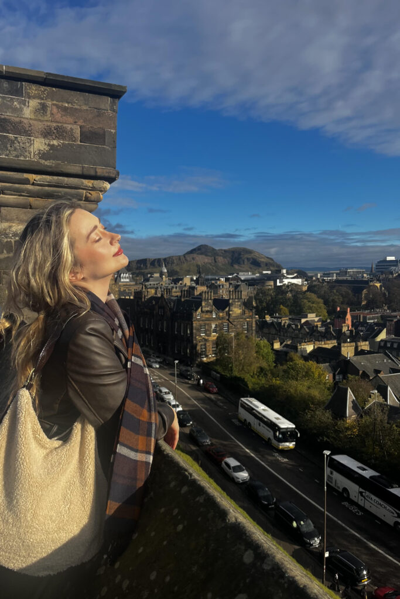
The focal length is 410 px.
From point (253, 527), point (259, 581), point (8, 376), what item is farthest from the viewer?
point (8, 376)

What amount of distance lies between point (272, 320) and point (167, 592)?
68173 mm

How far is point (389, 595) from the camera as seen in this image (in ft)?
42.5

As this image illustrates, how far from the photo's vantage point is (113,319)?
7.07 ft

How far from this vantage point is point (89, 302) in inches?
77.2

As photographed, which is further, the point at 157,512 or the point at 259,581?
the point at 157,512

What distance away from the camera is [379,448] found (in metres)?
22.1

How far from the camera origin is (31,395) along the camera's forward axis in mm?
1743

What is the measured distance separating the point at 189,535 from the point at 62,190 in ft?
12.9

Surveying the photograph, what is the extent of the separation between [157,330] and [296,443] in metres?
29.0

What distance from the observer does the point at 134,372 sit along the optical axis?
1.93m

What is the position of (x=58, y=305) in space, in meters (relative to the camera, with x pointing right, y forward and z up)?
(-0.68, 1.97, -0.03)

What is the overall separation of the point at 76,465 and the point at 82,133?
380 centimetres

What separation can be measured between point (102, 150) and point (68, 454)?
369cm

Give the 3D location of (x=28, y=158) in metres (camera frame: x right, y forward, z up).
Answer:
(-1.81, 4.38, 1.50)

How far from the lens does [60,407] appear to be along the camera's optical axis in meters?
1.86

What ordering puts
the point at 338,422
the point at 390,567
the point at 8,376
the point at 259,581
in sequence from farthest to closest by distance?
1. the point at 338,422
2. the point at 390,567
3. the point at 8,376
4. the point at 259,581

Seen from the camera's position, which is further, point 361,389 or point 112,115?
point 361,389

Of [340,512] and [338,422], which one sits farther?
[338,422]

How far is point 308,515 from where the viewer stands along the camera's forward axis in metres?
18.3

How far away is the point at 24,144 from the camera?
436 centimetres

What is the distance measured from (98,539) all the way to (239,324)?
46863mm

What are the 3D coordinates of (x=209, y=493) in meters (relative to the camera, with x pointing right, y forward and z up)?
(0.04, 1.80, -0.85)
